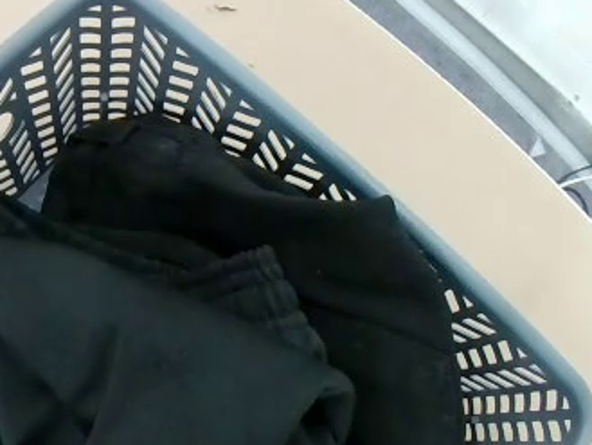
- If you stretched a string from the surface at (x=412, y=163) straight to the surface at (x=475, y=63), how long would it be?
- They're about 130.8 centimetres apart.
- Is the surface at (x=18, y=359) or is the surface at (x=310, y=40) the farther one from the camera?
- I'd go with the surface at (x=310, y=40).
- What distance is the surface at (x=475, y=63) from the camera at?
- That's 161.8 centimetres.
- Checking: how far is the surface at (x=17, y=92) from the surface at (x=310, y=40)?
- I'd say 22.4 centimetres.
